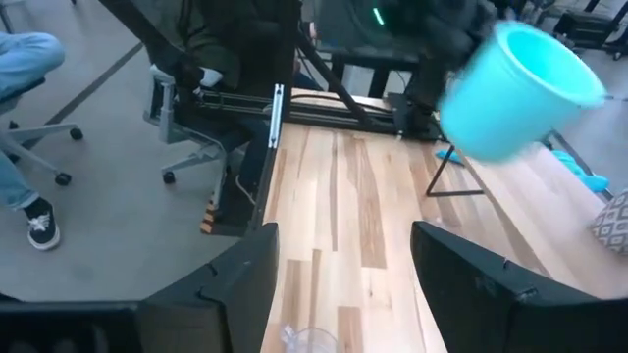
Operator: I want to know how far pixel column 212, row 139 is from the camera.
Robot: ~1.35 m
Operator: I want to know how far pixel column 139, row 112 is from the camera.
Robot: ~2.19 m
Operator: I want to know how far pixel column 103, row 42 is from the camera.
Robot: ~2.91 m
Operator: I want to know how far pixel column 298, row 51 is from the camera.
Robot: ~0.76 m
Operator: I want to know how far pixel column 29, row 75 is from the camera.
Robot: ~1.39 m
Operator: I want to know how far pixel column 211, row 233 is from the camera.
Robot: ~1.55 m
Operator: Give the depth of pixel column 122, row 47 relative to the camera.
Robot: ~2.87 m
